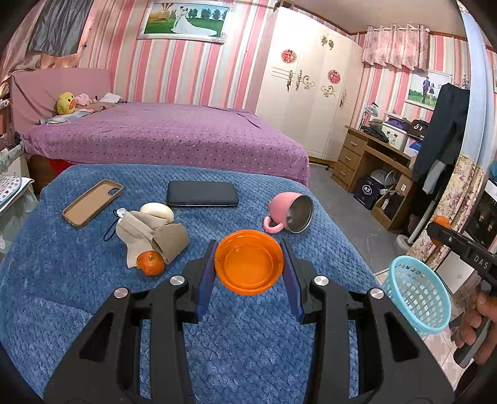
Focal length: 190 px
- How wide is the orange lid, for grasping purposes?
- 39 millimetres
